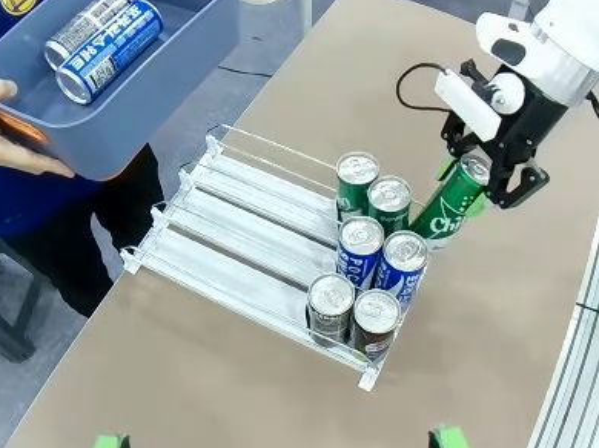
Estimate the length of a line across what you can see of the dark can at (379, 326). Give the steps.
True size ≈ 4.8 cm
Edges: (352, 326), (397, 326)
Apparent size = 397 - 352 = 45 px
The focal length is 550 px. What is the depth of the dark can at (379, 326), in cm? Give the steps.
Distance from the camera = focal length * true size / apparent size = 550 * 4.8 / 45 = 58.7 cm
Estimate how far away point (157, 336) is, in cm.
71.9
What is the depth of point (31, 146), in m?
0.529
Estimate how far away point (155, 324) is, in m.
0.728
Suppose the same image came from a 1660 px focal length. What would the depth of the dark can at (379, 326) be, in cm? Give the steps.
Distance from the camera = focal length * true size / apparent size = 1660 * 4.8 / 45 = 177.1 cm
